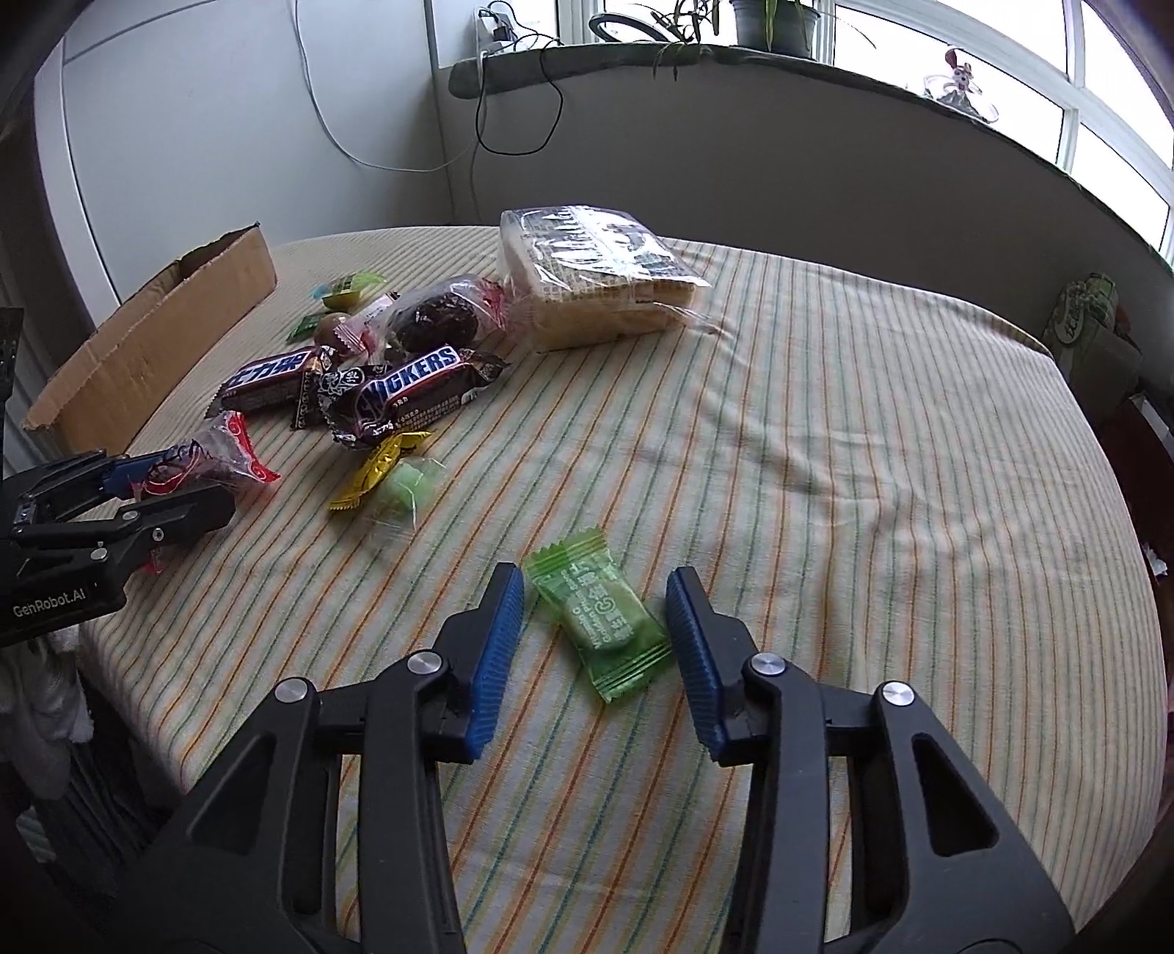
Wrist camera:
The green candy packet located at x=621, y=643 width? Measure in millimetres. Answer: Approximately 21 mm.
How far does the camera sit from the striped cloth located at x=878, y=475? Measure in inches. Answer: Approximately 5.9 in.
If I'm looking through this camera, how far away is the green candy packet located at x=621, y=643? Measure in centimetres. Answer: Approximately 11.1 cm.
